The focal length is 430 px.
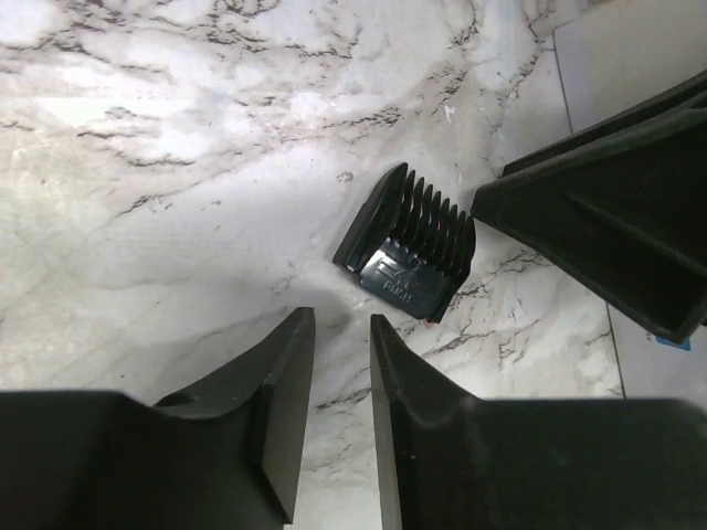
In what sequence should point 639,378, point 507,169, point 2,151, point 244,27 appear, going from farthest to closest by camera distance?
point 639,378
point 507,169
point 244,27
point 2,151

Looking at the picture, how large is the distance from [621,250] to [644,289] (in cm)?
1.4

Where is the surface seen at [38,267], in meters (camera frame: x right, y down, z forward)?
(-0.086, -0.001, 0.116)

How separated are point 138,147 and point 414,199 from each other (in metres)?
0.09

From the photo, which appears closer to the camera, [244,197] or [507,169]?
[244,197]

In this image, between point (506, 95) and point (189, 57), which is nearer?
point (189, 57)

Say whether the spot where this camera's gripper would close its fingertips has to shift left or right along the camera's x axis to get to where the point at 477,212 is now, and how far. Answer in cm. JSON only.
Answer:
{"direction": "right", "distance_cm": 5.3}

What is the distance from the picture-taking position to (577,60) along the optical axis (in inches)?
7.43

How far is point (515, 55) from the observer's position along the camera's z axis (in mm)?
179

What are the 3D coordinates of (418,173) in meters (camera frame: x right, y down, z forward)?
(0.024, -0.037, 0.166)

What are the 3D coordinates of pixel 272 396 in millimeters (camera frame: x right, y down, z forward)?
(-16, 24, 83)

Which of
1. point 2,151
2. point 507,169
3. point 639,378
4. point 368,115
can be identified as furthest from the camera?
point 639,378

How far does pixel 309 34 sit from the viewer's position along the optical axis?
0.14 metres

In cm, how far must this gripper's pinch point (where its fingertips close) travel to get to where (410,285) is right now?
3.1

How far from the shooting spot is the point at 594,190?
0.13 metres

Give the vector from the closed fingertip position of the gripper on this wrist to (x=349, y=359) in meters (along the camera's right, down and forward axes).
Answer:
(0.004, 0.015, 0.014)

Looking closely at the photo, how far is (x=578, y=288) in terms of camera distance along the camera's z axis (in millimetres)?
217

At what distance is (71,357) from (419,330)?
119 millimetres

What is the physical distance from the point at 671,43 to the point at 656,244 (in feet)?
0.29

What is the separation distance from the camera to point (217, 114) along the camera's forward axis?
131 millimetres

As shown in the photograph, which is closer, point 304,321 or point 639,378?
point 304,321

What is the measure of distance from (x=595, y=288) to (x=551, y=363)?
0.09 metres

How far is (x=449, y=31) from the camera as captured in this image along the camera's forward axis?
6.44 inches

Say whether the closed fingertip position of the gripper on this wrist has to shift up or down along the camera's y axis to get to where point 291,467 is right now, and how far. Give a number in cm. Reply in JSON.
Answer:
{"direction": "down", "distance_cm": 3.1}

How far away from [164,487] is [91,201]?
0.328 ft

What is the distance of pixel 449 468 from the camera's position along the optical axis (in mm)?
39

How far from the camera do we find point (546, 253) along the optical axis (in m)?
0.15
